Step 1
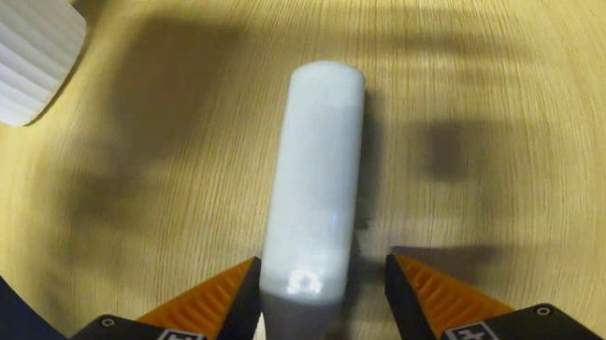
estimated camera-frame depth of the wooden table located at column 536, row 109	5.2 inches
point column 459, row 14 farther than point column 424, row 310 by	2.5 inches
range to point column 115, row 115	7.4 inches
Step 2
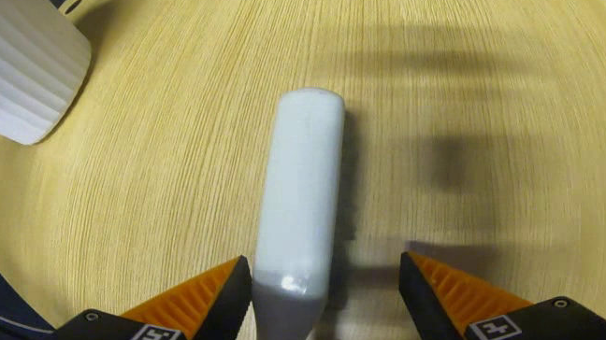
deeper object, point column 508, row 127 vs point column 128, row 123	Point column 128, row 123
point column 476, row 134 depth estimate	6.4 inches
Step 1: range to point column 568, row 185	4.7 inches
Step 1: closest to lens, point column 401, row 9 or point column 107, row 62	Point column 401, row 9
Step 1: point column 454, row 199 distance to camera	5.3 inches
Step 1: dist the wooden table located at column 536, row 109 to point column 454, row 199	3.0 inches
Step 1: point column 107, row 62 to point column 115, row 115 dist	2.6 inches
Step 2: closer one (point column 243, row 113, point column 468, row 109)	Point column 468, row 109
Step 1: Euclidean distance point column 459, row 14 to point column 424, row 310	7.3 inches
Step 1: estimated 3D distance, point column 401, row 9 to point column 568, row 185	6.0 inches
